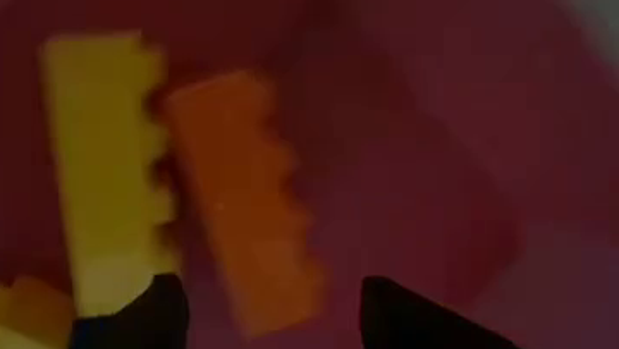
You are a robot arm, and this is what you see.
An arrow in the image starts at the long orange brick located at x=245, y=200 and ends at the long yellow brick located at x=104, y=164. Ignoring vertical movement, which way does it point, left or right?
Left
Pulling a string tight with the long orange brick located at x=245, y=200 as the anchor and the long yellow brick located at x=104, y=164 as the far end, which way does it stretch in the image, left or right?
Left
